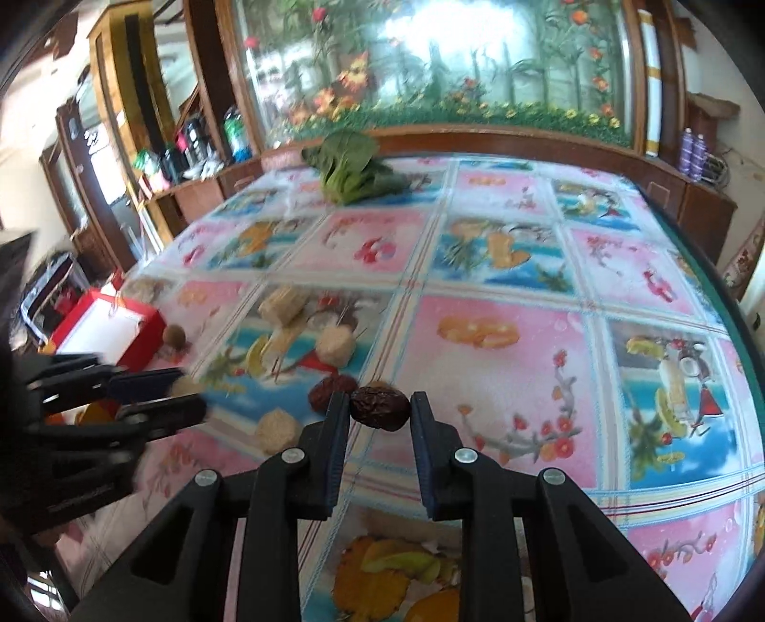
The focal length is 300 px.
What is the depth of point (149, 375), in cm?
13.3
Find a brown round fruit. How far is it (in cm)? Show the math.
Location: (341, 383)
Endpoints: (310, 407), (350, 376)
Apparent size = sqrt((350 - 310)^2 + (407 - 376)^2) = 51 px
Real size: about 2.9 cm
Distance from the camera = focal length * real size / apparent size = 300 * 2.9 / 51 = 17.1 cm
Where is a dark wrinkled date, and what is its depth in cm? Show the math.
Location: (376, 406)
Endpoints: (375, 428), (384, 387)
Apparent size = sqrt((384 - 375)^2 + (428 - 387)^2) = 42 px
Real size: about 1.7 cm
Distance from the camera = focal length * real size / apparent size = 300 * 1.7 / 42 = 12.1 cm
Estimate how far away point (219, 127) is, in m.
1.136
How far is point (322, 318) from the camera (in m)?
0.219
